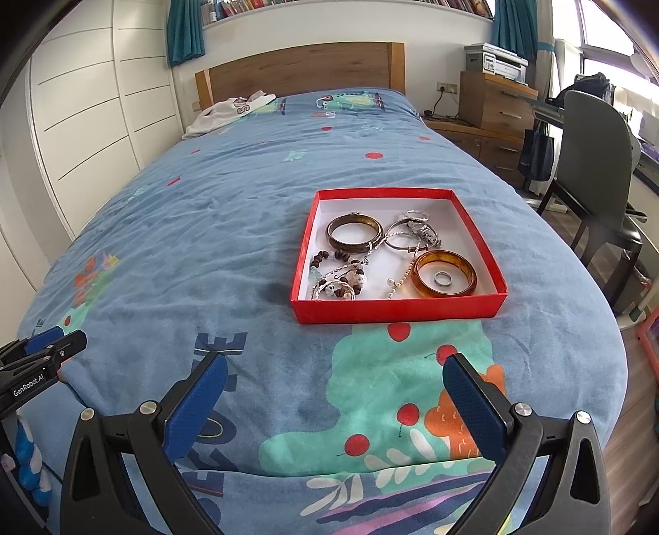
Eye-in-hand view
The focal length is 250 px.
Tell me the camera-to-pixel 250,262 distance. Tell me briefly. About 12.0 in from the camera.
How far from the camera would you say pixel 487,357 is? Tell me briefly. 7.3 in, roughly.
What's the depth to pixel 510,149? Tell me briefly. I'd estimate 51.9 in.
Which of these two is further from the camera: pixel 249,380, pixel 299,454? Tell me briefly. Pixel 249,380, it's more distant.
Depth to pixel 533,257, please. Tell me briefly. About 10.5 in from the camera.
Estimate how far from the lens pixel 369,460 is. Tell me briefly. About 6.2 in.
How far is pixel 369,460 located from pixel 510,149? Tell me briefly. Roughly 78.8 in in a straight line.
